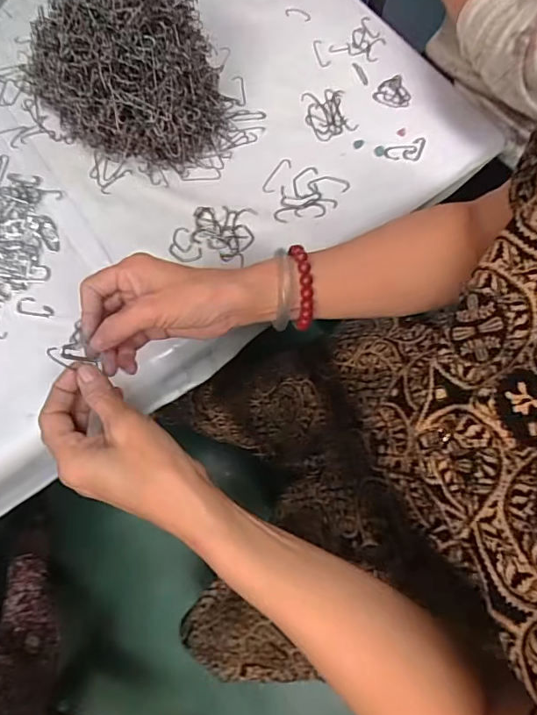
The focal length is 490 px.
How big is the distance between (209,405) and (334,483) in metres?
0.33

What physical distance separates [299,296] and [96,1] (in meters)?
0.32

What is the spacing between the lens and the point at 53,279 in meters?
0.46

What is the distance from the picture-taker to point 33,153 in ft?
1.61

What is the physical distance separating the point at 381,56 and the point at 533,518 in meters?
0.53

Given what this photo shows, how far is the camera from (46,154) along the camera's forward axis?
0.49m

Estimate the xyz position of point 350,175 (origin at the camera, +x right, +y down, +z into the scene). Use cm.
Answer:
(8.7, -19.8, 52.3)

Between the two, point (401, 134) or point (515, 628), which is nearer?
point (515, 628)

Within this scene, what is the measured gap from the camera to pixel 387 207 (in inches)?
20.46

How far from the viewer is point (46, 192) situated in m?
0.48

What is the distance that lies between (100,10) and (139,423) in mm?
357

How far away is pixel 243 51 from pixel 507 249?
0.44 meters

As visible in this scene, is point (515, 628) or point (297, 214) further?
point (297, 214)

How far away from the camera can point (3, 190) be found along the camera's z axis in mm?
473

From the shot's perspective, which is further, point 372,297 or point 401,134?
point 401,134

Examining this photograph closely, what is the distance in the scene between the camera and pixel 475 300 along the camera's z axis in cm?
29.5

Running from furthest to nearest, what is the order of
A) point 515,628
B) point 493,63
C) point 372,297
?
point 493,63 > point 372,297 > point 515,628

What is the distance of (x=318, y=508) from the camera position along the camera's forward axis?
528mm

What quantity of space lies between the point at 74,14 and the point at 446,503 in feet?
1.60

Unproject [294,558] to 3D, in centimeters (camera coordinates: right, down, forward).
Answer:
(1.4, 11.8, 31.4)

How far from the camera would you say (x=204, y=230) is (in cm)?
48.8

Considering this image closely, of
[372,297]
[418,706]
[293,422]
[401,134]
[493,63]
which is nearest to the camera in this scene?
[418,706]

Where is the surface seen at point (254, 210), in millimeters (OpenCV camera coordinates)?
(-16, -155, 500)
